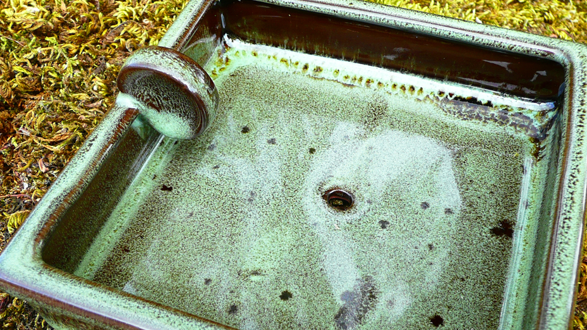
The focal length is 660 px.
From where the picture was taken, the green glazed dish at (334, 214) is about 245 mm away.
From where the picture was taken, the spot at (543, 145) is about 258 mm away.
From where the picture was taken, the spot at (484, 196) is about 247 mm away.
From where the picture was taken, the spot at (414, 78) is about 276 mm away.
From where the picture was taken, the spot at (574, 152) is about 221 mm away.
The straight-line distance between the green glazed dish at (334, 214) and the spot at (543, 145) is 87 mm.
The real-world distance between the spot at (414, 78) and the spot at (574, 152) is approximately 81 mm.
